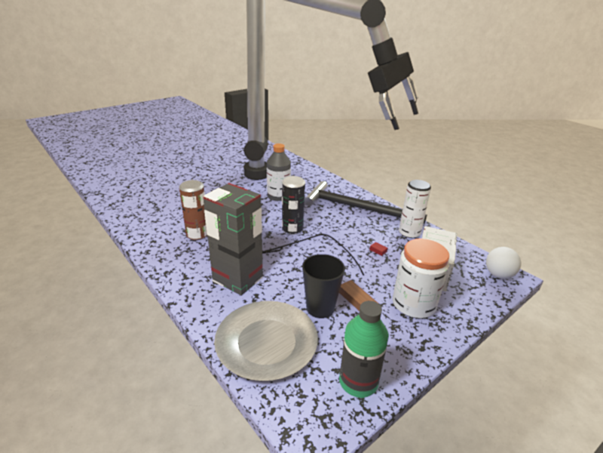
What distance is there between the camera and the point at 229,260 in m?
0.757

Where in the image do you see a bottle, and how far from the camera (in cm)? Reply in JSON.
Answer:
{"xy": [277, 172], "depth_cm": 106.5}

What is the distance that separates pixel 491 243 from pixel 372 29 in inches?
68.53

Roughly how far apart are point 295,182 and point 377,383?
472 millimetres

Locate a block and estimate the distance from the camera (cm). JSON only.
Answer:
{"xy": [378, 248], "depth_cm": 91.4}

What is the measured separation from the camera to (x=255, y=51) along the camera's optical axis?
1.034 metres

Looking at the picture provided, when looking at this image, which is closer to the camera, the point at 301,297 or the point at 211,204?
the point at 211,204

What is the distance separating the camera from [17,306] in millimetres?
1797

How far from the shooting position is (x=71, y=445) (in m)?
1.289

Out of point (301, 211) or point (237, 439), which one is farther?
point (237, 439)

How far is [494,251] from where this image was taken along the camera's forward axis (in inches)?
33.26

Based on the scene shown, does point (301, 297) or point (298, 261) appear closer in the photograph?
point (301, 297)

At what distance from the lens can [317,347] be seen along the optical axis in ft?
2.253

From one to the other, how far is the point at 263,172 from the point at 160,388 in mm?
893

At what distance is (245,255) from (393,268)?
0.330 metres

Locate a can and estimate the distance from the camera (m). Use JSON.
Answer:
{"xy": [292, 204], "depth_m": 0.926}

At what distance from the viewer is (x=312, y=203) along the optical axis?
108.6 cm

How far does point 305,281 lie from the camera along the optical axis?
707mm

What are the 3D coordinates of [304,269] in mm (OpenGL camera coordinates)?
(5, -76, -703)

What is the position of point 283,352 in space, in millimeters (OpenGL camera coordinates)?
(-31, -209, -670)
